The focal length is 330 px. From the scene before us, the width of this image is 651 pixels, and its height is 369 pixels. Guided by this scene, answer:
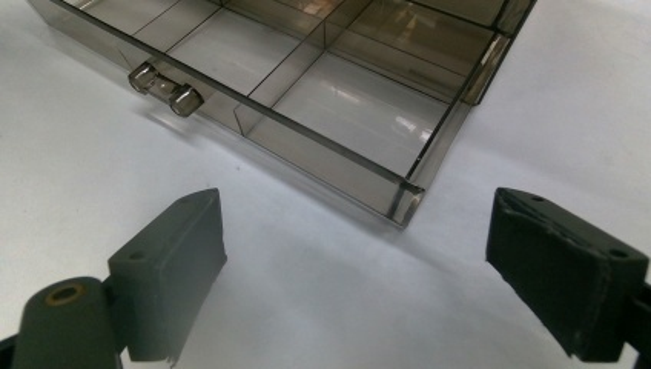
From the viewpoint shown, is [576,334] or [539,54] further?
[539,54]

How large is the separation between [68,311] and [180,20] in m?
0.18

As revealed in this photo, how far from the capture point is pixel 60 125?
0.15 m

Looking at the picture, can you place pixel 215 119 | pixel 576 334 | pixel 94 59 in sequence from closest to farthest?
pixel 576 334
pixel 215 119
pixel 94 59

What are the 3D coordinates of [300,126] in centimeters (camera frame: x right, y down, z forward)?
(-0.8, -2.0, 11.1)

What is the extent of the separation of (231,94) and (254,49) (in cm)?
6.6

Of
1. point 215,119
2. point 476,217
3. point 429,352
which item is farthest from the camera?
point 215,119

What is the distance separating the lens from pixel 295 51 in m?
0.17

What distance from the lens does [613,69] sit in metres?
0.17

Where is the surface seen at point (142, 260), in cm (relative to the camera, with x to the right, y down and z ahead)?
(-3.3, 1.4, 6.1)

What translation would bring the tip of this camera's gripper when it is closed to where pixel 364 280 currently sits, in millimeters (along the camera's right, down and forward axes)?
(5, 24, 2)

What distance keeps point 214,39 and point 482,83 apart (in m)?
0.14

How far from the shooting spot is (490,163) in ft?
0.46

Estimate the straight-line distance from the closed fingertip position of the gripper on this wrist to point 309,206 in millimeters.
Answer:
22

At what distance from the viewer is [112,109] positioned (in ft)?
0.51

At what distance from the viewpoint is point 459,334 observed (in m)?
0.11

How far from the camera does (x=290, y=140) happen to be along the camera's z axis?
0.398 ft

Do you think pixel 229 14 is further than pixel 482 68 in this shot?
Yes

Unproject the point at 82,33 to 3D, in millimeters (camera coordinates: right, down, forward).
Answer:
(-121, -76, 166)

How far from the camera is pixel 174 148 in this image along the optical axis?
5.62 inches

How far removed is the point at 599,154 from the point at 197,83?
17.0 centimetres

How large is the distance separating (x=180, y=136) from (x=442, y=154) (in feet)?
0.38

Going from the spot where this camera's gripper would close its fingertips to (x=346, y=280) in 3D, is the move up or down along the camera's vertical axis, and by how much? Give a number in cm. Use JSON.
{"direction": "down", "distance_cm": 2.4}

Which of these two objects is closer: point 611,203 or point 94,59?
point 611,203

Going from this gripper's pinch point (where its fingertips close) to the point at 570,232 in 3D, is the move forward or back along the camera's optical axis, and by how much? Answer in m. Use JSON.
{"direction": "back", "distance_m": 0.045}

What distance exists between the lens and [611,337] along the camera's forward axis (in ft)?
0.20

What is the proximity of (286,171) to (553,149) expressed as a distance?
115 millimetres
